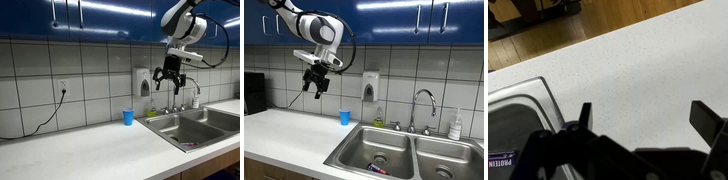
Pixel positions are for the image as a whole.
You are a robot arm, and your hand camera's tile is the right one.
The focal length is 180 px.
Please tell me the depth of the steel sink located at column 538, row 91 as seen from the camera. Round it. Reply in plain English.
Relative to the camera, the steel sink located at column 538, row 91 sits at a depth of 0.42 metres.

How distant is the steel sink located at column 538, row 91 from point column 573, row 55? Round it. Reply in plain English.
Measured point to point, point column 573, row 55 and the steel sink located at column 538, row 91 are 0.12 metres apart.

What's the z-distance of the white countertop located at column 639, row 70 from the camera? Round it. Reply in plain English.
The white countertop located at column 639, row 70 has a depth from the camera of 0.49 metres.

From the camera, how far is point column 692, row 87? Round it. Reply in plain English.
From the lens, point column 692, row 87 is about 0.54 metres away.

At what distance from the camera does point column 651, row 56 appear? Round it. Reply in plain English.
From the viewpoint of this photo, point column 651, row 56 is 0.49 metres away.

What is the depth value of point column 573, row 55? Round it. Reply in plain English.
The camera is separated from point column 573, row 55 by 0.43 metres.

Are the camera and point column 499, row 170 separated by more than 0.4 metres?
yes

quick q: point column 555, row 49 under 3 metres from the cam?
yes

